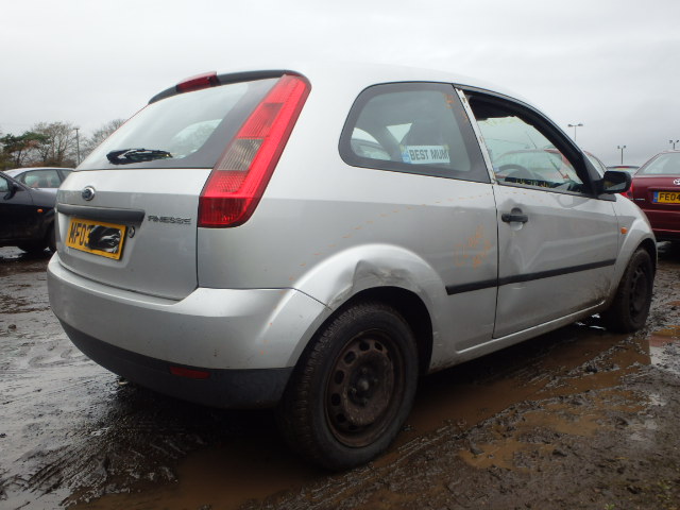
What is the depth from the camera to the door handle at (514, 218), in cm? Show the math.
Opposite edges: (501, 218), (528, 218)
Real span across the view ≈ 11.8 cm
Span in the image = 528 - 501 = 27 px
Focal length ≈ 550 px
Distance from the camera = focal length * real span / span in the image = 550 * 11.8 / 27 = 240.4 cm
